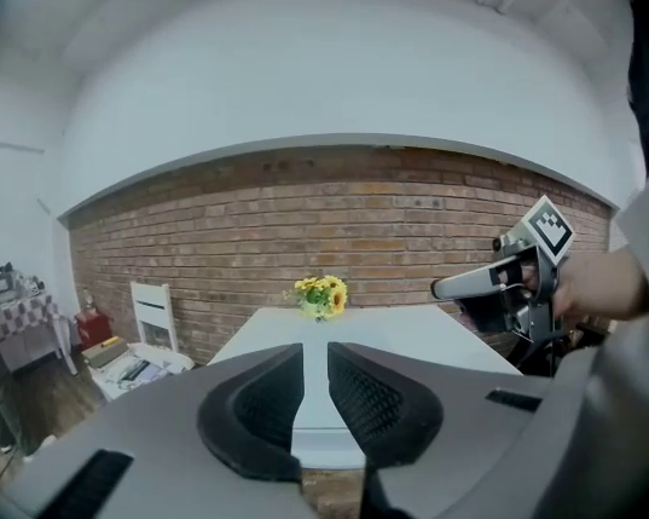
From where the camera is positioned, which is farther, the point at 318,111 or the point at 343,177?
the point at 343,177

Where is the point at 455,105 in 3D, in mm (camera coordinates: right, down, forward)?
(525, -605, 499)

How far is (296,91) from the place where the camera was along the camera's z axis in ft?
1.724

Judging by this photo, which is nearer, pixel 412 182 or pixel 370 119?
pixel 370 119

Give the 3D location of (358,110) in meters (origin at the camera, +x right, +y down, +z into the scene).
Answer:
(0.124, -0.527, 0.531)

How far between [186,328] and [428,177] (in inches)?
57.21

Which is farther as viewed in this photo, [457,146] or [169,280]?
[169,280]

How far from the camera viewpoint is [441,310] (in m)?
0.700

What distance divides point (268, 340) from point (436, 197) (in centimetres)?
86.2

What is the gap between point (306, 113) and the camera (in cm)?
54.1

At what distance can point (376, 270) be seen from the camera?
2.486 ft

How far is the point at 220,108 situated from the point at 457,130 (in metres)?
0.944

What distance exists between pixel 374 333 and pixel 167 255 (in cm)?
106.8

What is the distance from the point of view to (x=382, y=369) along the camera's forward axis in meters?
0.074

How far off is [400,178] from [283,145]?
1.630ft

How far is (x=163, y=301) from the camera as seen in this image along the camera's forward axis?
74.8 cm

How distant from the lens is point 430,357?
1.425 feet

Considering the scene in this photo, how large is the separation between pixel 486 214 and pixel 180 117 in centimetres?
149.0

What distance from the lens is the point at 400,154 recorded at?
2.225ft

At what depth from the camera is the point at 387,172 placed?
0.694m

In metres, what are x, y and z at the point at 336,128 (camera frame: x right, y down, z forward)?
(0.044, -0.453, 0.548)
